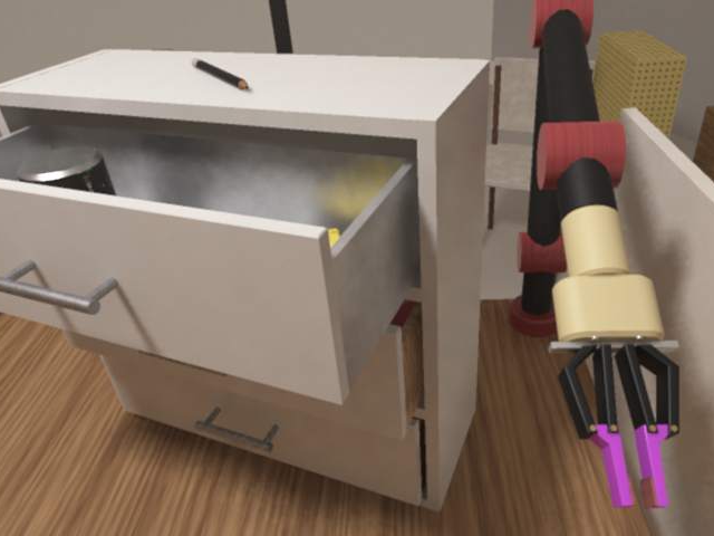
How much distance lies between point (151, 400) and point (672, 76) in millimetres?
1996

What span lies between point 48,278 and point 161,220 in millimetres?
160

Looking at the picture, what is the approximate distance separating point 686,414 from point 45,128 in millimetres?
798

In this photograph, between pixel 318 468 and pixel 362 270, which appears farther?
pixel 318 468

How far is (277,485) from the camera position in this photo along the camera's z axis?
0.737m

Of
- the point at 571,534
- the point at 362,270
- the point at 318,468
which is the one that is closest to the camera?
the point at 362,270

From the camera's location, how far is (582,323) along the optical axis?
17.80 inches

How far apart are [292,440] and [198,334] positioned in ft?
1.078

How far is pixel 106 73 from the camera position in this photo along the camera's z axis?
0.632 m

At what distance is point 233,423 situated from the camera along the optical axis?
74.4 centimetres

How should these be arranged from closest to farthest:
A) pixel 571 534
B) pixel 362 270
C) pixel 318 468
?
pixel 362 270, pixel 571 534, pixel 318 468

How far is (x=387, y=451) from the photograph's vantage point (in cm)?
64.2

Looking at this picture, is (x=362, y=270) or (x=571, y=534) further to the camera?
(x=571, y=534)

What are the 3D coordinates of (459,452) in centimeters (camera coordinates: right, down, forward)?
(13.3, 24.1, 74.3)

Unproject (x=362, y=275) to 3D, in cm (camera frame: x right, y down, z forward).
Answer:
(0.4, 0.5, 40.2)

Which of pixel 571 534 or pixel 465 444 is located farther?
pixel 465 444

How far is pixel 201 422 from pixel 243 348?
1.151 ft

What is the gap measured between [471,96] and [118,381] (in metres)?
0.614

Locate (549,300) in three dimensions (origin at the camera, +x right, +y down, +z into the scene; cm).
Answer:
(30.8, 5.3, 90.8)

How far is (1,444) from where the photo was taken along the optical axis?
83.7 centimetres

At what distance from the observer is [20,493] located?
30.06 inches

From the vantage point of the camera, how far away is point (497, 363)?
885 mm

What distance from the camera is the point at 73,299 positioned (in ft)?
1.343
